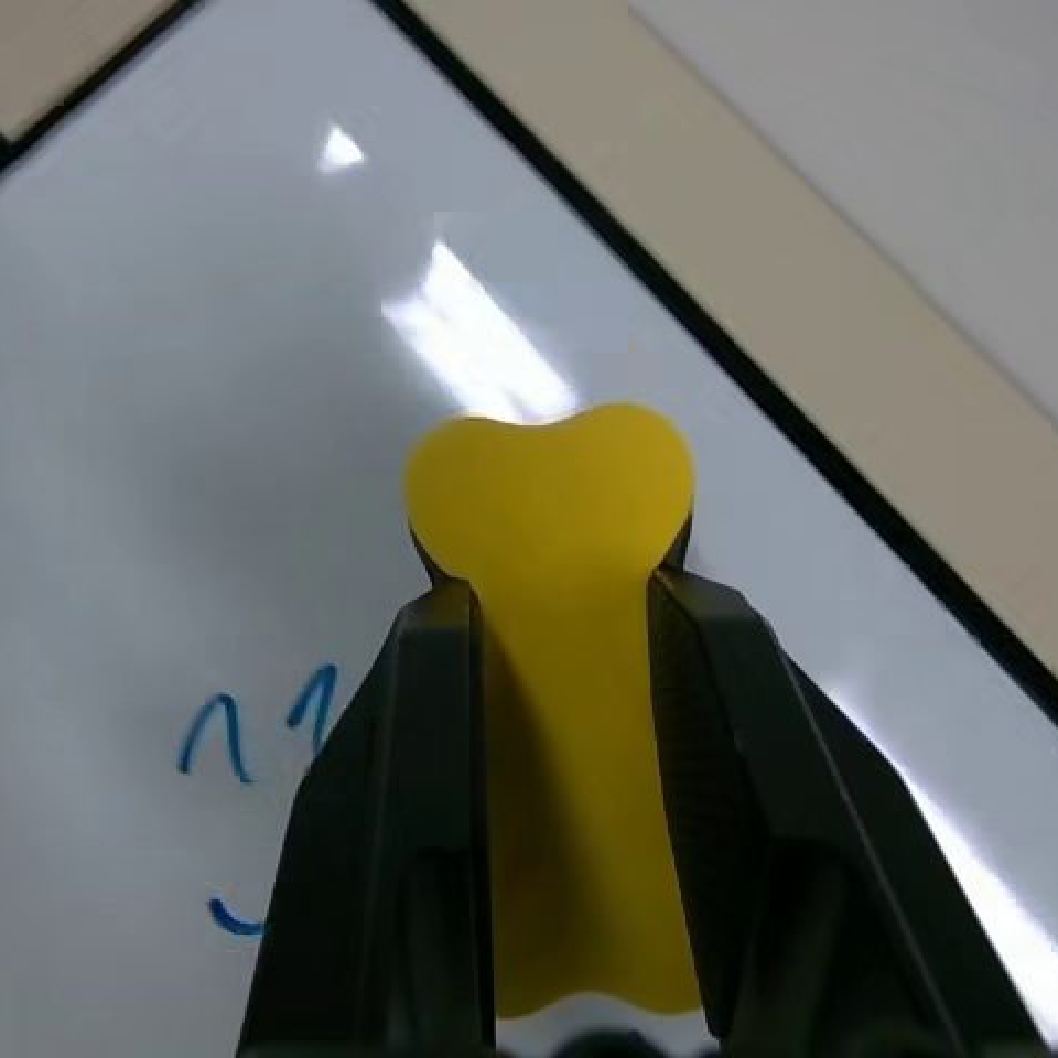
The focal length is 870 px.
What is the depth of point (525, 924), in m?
0.091
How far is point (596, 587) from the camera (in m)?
0.098
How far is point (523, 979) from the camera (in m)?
0.090
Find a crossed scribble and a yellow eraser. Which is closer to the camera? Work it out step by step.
Crossed scribble: at (318, 688), depth ≈ 16.6 cm
Yellow eraser: at (558, 516), depth ≈ 10.1 cm
Depths: 10.1 < 16.6
Answer: yellow eraser
